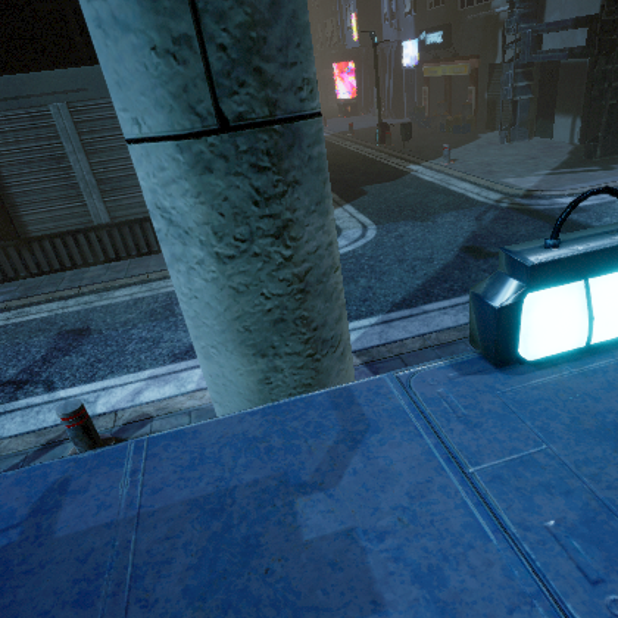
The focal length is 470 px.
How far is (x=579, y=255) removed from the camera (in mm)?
1580

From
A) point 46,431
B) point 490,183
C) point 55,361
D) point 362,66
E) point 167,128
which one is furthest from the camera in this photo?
point 362,66

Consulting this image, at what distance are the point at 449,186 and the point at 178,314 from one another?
28.2 feet

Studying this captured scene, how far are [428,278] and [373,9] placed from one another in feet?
92.4

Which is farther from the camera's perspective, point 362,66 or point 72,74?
point 362,66

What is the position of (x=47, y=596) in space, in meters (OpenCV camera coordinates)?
(-0.65, 0.73, 1.18)

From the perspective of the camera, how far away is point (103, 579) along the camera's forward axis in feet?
3.94

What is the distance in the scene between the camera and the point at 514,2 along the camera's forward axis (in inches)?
617

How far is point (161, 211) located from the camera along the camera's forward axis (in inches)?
78.6

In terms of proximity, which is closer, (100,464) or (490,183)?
(100,464)

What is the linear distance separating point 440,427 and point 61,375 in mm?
6243

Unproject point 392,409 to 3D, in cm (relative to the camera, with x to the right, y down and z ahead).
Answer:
(30, 36, 162)

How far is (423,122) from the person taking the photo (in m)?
24.0

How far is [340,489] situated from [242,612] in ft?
1.37

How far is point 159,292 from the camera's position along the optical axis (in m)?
8.81

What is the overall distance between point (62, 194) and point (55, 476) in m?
9.66

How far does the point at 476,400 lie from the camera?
1.59 m

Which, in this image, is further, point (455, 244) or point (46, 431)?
point (455, 244)

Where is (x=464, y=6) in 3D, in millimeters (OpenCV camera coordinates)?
(6830, -12901, 21238)

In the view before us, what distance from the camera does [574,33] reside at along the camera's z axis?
593 inches

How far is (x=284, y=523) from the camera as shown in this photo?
1.26 m

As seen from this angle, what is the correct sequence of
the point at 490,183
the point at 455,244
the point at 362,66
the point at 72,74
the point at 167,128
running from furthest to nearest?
1. the point at 362,66
2. the point at 490,183
3. the point at 72,74
4. the point at 455,244
5. the point at 167,128

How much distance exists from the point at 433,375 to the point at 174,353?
5.35 metres
